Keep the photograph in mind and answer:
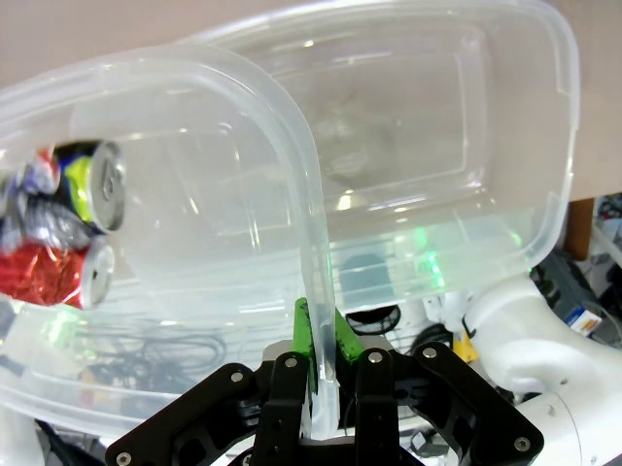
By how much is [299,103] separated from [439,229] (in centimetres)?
18.3

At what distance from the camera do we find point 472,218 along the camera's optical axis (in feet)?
1.091

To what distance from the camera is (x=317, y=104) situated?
0.271 metres

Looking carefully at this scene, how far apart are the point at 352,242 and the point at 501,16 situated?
10.10 inches

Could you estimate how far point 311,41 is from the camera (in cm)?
24.2

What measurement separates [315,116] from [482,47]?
158mm

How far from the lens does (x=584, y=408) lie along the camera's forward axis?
22.6cm

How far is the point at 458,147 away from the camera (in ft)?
0.964

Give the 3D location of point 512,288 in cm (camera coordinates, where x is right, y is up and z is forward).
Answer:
(23.7, -5.7, 36.8)

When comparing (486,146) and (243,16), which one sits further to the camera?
(486,146)

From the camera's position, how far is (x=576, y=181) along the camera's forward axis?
0.313 metres

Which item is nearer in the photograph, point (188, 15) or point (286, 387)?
point (286, 387)

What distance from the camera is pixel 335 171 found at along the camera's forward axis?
1.002 feet

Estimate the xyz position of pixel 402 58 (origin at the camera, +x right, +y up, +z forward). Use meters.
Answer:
(0.073, 0.145, 0.250)

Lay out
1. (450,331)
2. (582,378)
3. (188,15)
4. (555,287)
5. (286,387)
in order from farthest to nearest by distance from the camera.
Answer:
(555,287) → (450,331) → (582,378) → (188,15) → (286,387)

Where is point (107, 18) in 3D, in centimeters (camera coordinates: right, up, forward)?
(-16.8, 18.2, 21.4)

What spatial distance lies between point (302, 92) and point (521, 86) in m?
0.198

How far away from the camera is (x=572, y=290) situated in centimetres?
121.2

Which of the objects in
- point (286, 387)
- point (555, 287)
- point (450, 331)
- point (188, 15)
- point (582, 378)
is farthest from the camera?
point (555, 287)

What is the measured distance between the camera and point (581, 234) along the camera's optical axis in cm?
136.3

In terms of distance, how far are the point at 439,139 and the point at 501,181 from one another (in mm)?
85

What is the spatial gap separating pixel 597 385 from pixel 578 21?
348 millimetres

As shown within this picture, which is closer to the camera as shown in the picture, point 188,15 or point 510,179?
point 188,15
